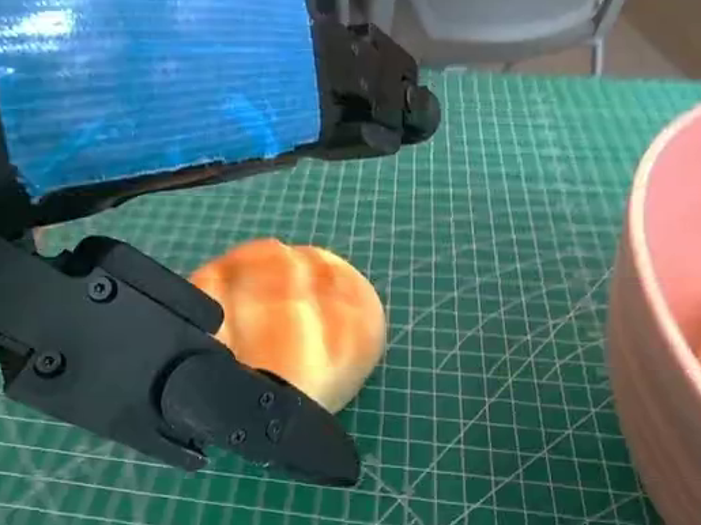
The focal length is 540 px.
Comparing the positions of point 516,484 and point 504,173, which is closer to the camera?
point 516,484

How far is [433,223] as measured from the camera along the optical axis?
26.7 centimetres

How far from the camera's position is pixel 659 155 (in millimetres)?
148

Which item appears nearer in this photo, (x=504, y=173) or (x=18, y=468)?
(x=18, y=468)

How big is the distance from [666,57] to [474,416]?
5.750ft

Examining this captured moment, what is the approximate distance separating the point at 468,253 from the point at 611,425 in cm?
9.2

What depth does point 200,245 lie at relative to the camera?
255 millimetres

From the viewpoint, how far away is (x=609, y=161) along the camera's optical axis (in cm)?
30.1

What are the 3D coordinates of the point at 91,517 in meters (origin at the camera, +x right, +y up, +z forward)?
(-0.085, -0.084, 0.172)

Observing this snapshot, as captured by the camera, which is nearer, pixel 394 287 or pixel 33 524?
pixel 33 524

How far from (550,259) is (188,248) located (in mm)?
171

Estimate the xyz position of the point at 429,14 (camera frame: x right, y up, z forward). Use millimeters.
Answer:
(114, 361, 767)

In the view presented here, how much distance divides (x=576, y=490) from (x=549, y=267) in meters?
0.100

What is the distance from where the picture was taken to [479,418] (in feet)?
0.656

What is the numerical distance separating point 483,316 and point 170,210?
163 millimetres

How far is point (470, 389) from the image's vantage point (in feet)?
0.680

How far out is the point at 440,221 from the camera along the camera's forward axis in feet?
0.880

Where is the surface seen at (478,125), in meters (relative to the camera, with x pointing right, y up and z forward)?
(0.077, 0.083, 0.323)

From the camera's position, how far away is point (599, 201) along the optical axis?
0.916 ft

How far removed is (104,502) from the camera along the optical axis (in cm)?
17.5
